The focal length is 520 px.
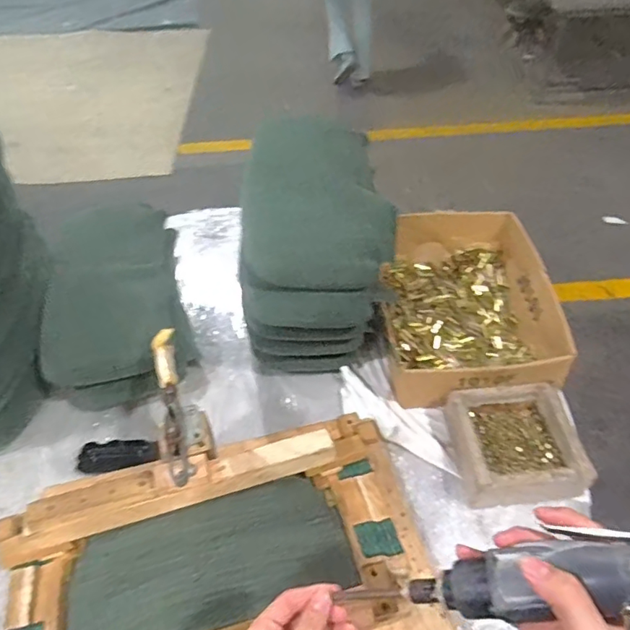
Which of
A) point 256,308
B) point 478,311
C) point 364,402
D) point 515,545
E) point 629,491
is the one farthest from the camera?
point 629,491

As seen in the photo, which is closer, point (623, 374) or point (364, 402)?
point (364, 402)

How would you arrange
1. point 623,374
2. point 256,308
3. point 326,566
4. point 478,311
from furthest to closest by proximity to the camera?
1. point 623,374
2. point 478,311
3. point 256,308
4. point 326,566

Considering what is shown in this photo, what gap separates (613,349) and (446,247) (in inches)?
42.86

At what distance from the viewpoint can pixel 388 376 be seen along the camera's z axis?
915mm

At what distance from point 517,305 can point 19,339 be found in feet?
2.916

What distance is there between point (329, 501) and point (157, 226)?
649 mm

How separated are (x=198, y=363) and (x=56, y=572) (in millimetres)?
399

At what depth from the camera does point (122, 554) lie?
689 millimetres

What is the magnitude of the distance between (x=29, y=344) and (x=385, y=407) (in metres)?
0.613

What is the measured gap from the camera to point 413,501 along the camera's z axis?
78.4 centimetres

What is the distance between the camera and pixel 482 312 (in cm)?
101.5

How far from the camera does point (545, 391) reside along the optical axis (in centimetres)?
81.1

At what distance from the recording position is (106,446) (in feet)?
2.710

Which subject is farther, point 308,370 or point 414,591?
point 308,370

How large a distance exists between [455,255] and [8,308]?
850 mm

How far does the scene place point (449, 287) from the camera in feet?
3.484

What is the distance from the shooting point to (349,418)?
808 mm

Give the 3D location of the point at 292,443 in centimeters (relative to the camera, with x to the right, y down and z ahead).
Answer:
(-3.1, 17.9, 72.3)

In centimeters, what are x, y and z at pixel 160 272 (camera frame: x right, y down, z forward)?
(-29.7, -8.1, 99.3)

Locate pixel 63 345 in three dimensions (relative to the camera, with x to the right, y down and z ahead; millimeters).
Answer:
(-425, 52, 874)

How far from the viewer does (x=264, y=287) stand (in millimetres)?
774

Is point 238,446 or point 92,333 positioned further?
point 92,333
